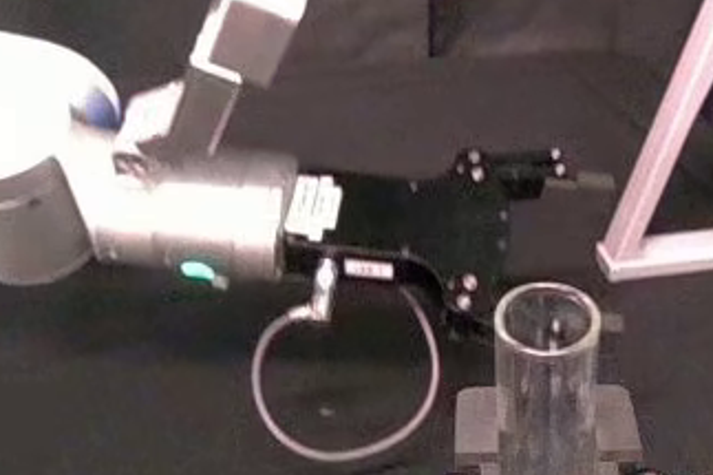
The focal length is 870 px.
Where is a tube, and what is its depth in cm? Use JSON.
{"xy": [546, 321], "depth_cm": 14.1}
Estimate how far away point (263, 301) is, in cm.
50.5
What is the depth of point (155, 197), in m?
0.36
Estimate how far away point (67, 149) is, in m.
0.35
